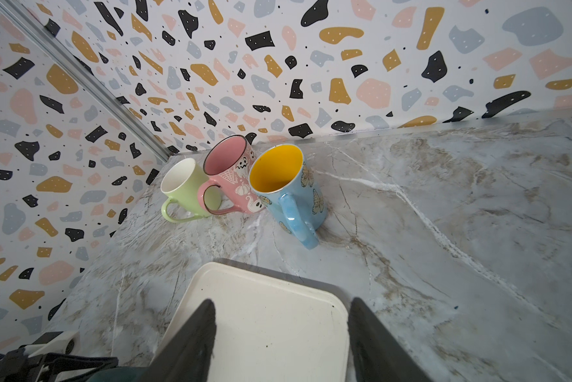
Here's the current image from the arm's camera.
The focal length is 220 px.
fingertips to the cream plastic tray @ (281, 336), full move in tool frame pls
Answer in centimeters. It's 0.1 cm to the right, 19.6 cm down and 10.4 cm forward in the gripper's frame.
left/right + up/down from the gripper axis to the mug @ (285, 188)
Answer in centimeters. Aligning the claw with the mug @ (285, 188) in the gripper frame takes 0.7 cm to the right and 3.8 cm down.
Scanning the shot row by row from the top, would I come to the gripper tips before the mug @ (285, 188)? No.
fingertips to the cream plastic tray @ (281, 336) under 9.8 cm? No
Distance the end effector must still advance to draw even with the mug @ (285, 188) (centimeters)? 17.7 cm.
